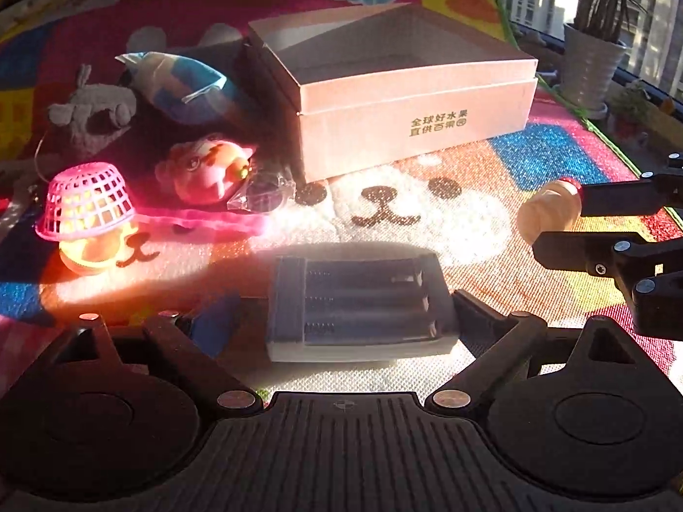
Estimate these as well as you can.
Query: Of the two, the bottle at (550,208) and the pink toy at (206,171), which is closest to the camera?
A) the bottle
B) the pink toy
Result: A
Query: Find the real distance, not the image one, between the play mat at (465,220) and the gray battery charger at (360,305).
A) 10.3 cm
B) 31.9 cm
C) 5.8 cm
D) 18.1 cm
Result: A
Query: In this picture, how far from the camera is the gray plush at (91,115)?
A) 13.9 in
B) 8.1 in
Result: B
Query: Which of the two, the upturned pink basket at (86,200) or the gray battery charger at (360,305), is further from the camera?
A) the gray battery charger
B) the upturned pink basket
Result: B
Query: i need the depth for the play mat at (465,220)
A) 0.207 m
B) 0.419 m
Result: A
